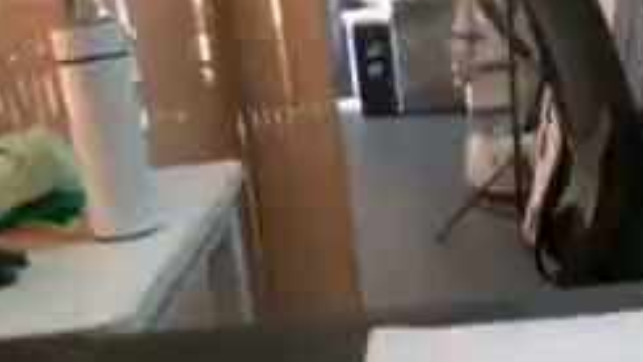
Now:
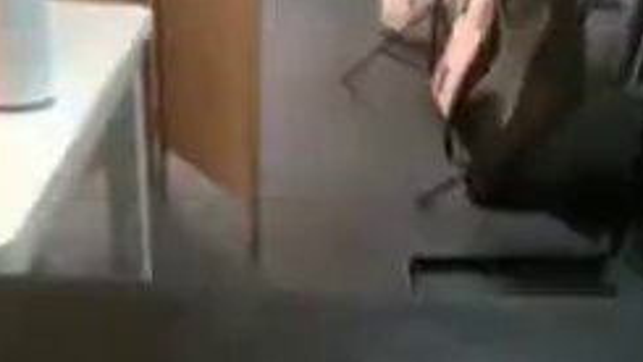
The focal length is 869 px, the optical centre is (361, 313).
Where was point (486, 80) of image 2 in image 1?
[566, 196]
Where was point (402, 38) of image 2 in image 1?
[489, 191]
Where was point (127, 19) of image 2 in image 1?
[220, 168]
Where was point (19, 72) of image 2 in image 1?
[129, 206]
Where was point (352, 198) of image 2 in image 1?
hidden
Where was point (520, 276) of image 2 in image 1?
out of view
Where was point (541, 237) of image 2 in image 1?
out of view
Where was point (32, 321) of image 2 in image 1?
[145, 360]
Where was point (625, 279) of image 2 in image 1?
out of view
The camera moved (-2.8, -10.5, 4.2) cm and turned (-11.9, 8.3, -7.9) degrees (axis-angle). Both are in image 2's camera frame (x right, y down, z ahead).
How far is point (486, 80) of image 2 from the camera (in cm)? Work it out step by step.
In image 1: (566, 196)
Lens distortion: small
Corrected for the turn = (566, 196) rotated by (11.9, -8.3, 7.9) degrees = (470, 32)
Disparity in y = 32 − 80 = -48 px
Pixels from centre = 32 − 313 = -281 px
Depth = (focal length × move down − pixels from centre × move ahead) / disparity = (869 × (-10.5) − (-281) × 4.2) / (-48) = (-9124.5 − (-1180.2)) / (-48) = -7944.3 / (-48) = 165.5 cm
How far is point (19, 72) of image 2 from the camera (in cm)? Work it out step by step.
In image 1: (129, 206)
Lens distortion: small
Corrected for the turn = (129, 206) rotated by (11.9, -8.3, 7.9) degrees = (3, -40)
Disparity in y = -40 − 72 = -112 px
Pixels from centre = -40 − 313 = -353 px
Depth = (focal length × move down − pixels from centre × move ahead) / disparity = (869 × (-10.5) − (-353) × 4.2) / (-112) = (-9124.5 − (-1482.6)) / (-112) = -7641.9 / (-112) = 68.2 cm
